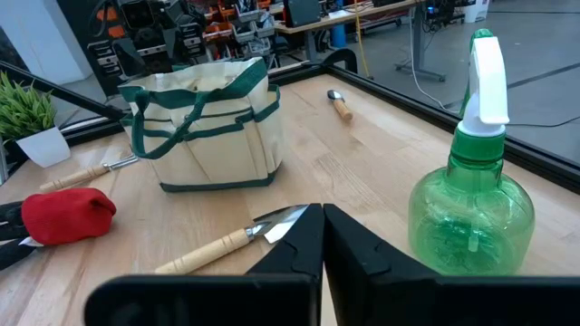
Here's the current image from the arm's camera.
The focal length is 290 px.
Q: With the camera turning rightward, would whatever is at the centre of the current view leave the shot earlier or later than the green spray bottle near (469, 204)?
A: Earlier.
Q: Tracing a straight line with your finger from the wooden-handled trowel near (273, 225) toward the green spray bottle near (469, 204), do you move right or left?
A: Right.
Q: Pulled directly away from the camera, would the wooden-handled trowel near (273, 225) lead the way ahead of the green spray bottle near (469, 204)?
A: Yes.
